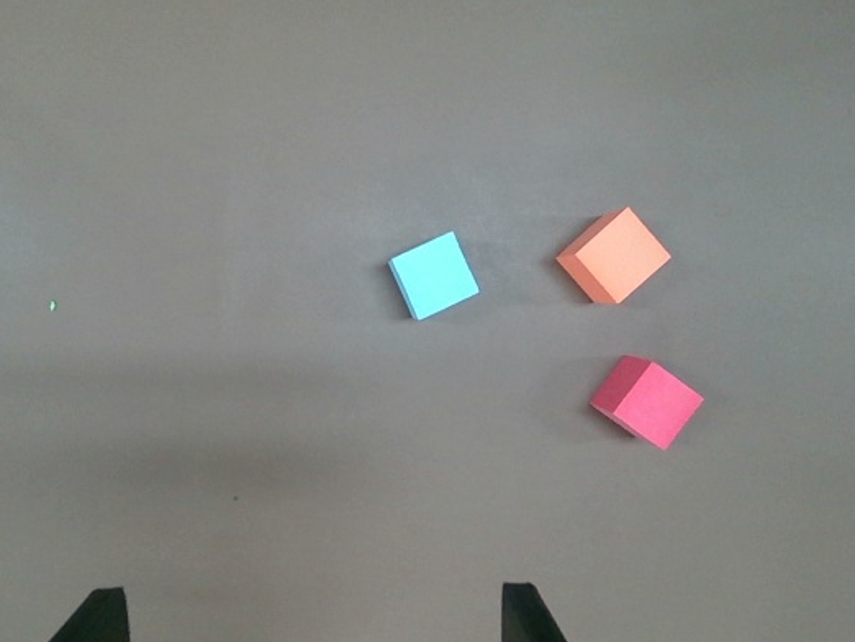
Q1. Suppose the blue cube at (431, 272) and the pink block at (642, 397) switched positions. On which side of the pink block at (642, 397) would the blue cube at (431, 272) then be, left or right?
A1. Right.

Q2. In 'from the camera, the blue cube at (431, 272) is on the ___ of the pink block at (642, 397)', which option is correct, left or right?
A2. Left.

